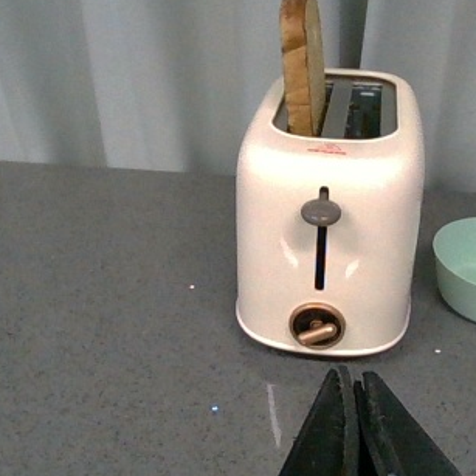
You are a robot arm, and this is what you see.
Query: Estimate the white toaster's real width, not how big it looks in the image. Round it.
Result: 12 cm wide.
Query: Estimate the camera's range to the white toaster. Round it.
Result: Close to 36 cm.
